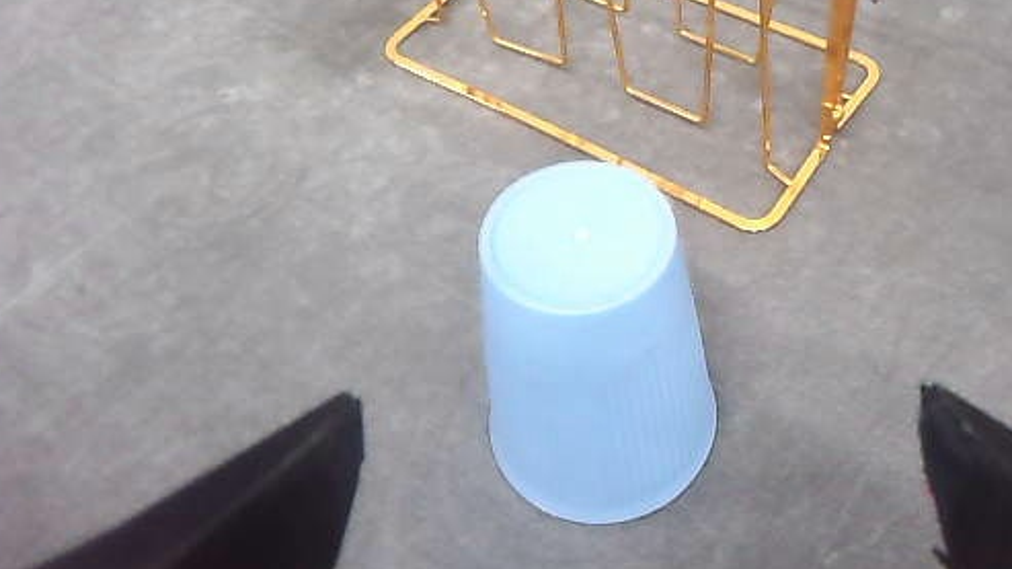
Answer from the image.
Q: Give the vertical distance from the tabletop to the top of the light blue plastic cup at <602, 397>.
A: 10.7 centimeters.
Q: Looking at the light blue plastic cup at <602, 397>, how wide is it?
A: 6.6 centimeters.
